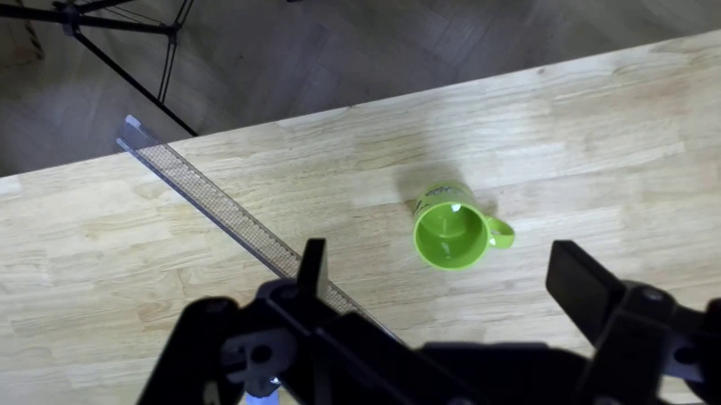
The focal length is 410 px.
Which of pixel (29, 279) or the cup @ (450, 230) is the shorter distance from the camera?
The cup @ (450, 230).
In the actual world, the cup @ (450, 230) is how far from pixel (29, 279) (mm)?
About 690 millimetres.
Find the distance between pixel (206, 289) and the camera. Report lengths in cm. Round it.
About 65 centimetres.
